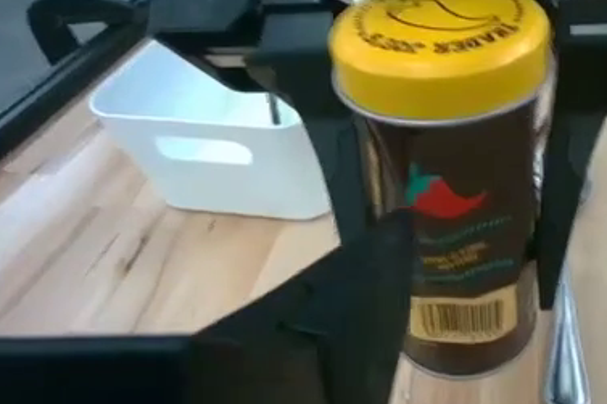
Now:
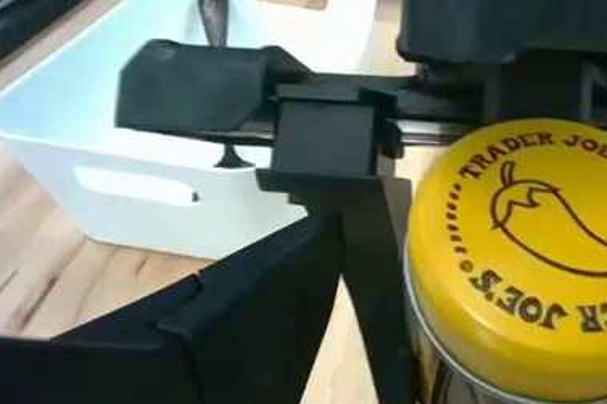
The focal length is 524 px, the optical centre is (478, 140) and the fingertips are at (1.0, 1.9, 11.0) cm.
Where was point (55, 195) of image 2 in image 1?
[144, 168]
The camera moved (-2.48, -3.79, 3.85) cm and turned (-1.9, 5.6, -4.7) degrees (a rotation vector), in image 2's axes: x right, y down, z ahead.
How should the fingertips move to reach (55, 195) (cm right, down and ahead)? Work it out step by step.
Match in image 1: (144, 168)
Lens distortion: small
Without the rotation = (144, 168) rotated by (1.9, -5.6, 4.7) degrees = (67, 120)
Parallax in y = 120 - 195 = -75 px
Pixels from centre = 120 - 140 = -20 px
Depth = (focal length × move down - pixels from centre × move ahead) / parallax = (524 × (-3.79) - (-20) × 3.85) / (-75) = (-1985.96 - (-77)) / (-75) = -1908.96 / (-75) = 25.5 cm
Right of the camera ≈ -20.9 cm
Down from the camera ≈ 2.7 cm
From the fingertips = (right, down, depth) - fingertips = (-20.9, 2.7, 25.5) - (1.0, 1.9, 11.0) = (-21.9, 0.8, 14.5) cm
Between the fingers? no
